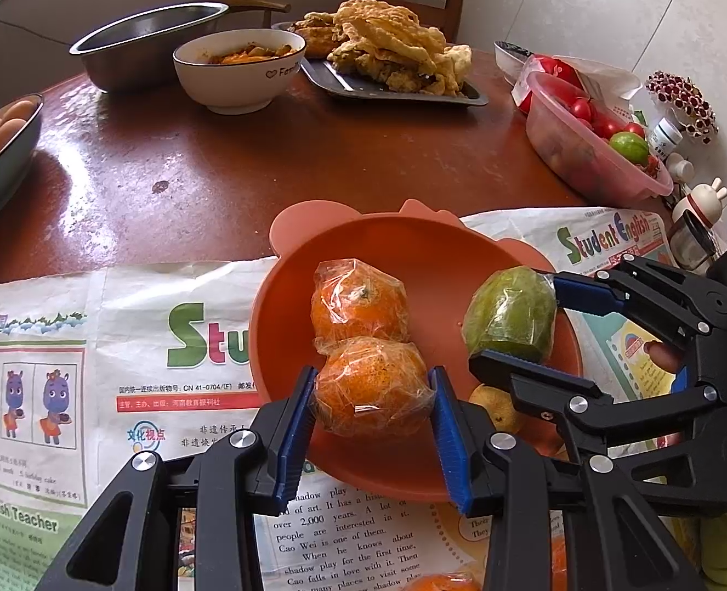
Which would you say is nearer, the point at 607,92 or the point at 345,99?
the point at 345,99

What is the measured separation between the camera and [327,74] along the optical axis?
0.312 meters

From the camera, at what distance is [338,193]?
21.2cm

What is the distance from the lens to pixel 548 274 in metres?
0.151

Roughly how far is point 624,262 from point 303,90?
0.999 ft

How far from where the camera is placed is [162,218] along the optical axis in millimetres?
175

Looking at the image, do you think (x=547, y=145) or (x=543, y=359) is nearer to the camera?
(x=543, y=359)

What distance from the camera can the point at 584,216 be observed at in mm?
246

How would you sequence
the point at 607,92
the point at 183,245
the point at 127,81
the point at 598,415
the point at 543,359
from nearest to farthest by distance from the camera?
the point at 598,415, the point at 543,359, the point at 183,245, the point at 127,81, the point at 607,92

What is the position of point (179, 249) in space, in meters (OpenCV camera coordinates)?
(-0.102, -0.025, 0.166)

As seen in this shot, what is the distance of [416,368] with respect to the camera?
0.359 feet

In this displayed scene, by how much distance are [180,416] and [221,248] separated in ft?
0.302

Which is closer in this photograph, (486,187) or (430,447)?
(430,447)

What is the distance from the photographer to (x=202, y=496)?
0.184 feet

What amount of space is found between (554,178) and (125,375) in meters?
0.380

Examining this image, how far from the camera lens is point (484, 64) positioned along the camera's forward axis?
48.3cm

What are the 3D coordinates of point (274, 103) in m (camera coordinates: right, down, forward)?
(-0.081, -0.171, 0.262)

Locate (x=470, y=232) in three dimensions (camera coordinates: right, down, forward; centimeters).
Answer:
(5.8, -3.4, 17.5)

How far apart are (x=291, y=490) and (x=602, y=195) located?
1.181 ft

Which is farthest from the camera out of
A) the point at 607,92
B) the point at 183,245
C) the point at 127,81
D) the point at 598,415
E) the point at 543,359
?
the point at 607,92

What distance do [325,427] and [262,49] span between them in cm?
31.9

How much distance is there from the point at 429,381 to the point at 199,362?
9.6 centimetres

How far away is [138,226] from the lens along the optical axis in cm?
16.9
